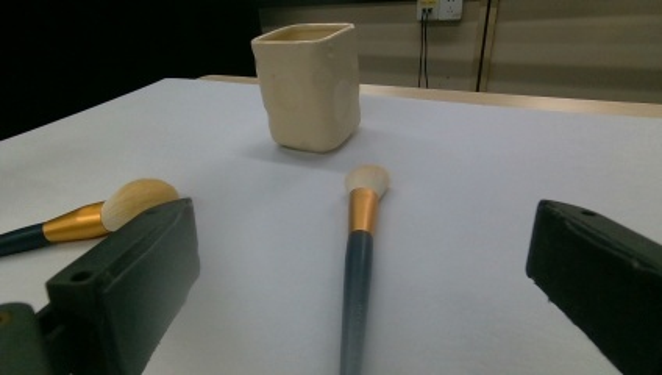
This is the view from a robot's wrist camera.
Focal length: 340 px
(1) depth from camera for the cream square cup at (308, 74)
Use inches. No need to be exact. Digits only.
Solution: 12
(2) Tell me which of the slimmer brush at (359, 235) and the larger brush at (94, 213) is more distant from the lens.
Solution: larger brush
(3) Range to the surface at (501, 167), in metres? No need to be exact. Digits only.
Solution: 0.29
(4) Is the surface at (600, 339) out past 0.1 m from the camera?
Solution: Nope
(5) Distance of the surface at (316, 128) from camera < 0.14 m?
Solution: Nope
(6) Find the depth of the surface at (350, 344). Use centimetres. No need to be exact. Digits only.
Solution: 16
